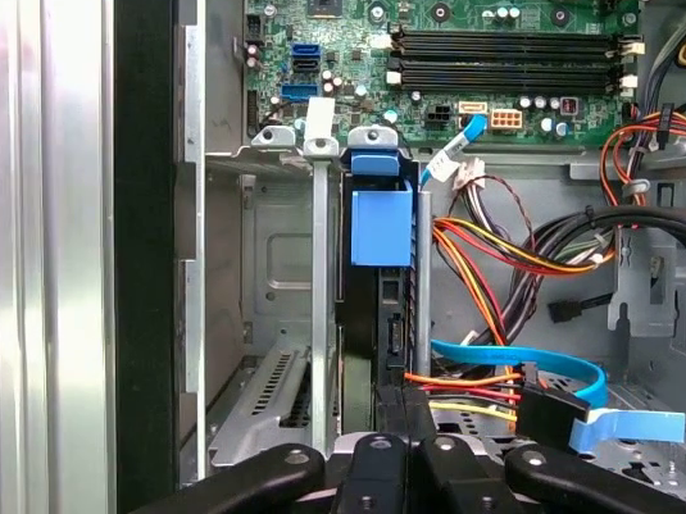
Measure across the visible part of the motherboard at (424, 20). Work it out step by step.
Actual size ~ 24.2 cm
Endpoints: (247, 18), (638, 24)
Size in pixels = sqrt((638 - 247)**2 + (24 - 18)**2) = 391 px
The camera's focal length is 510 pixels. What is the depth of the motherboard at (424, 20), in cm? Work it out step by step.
Distance from the camera = focal length * actual size / size in pixels = 510 * 24.2 / 391 = 31.6 cm
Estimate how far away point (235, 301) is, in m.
0.30
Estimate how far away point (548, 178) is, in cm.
32.8
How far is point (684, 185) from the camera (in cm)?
27.8
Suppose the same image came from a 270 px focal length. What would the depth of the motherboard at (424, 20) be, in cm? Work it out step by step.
Distance from the camera = focal length * actual size / size in pixels = 270 * 24.2 / 391 = 16.7 cm
